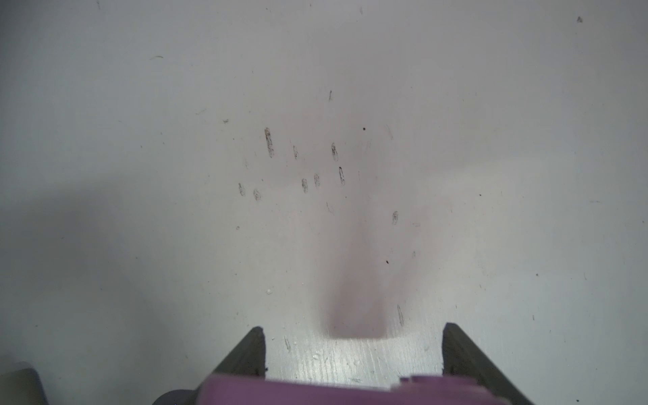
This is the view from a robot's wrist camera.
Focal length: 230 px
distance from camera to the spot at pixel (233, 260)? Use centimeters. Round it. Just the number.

19

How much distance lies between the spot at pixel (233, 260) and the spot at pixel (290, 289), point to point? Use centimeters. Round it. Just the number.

5

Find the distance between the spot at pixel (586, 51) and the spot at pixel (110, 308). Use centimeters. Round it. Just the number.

44

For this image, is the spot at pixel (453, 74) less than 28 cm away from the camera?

Yes.

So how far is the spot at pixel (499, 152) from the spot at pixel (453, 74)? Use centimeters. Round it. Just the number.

7

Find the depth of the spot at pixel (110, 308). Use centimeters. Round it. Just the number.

19

